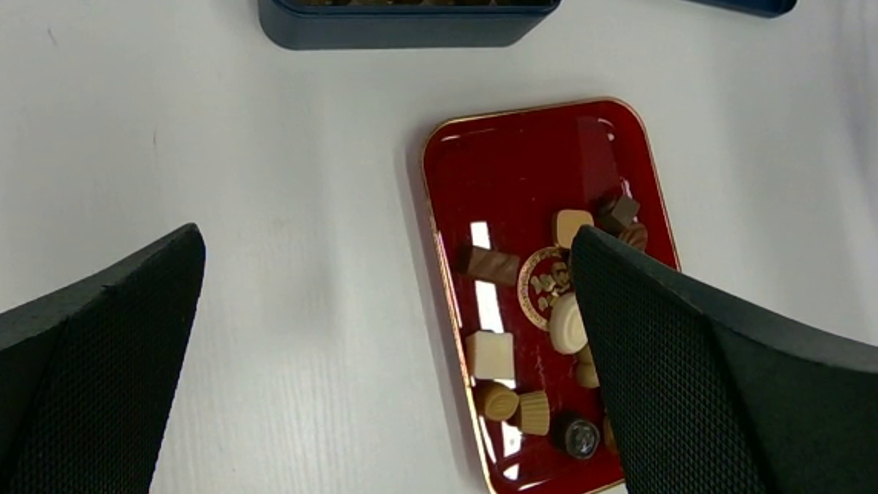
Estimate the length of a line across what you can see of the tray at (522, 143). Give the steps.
True size ≈ 24.0 cm
Edge pixels: (527, 110), (605, 490)
Apparent size = √((605 − 527)² + (490 − 110)²) = 388 px
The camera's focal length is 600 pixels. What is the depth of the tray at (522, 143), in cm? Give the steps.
Depth = focal length × true size / apparent size = 600 × 24.0 / 388 = 37.1 cm
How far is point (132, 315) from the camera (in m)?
0.11
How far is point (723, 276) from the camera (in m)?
0.43
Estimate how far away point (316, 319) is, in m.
0.35
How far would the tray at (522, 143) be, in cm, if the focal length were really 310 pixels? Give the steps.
Depth = focal length × true size / apparent size = 310 × 24.0 / 388 = 19.2 cm
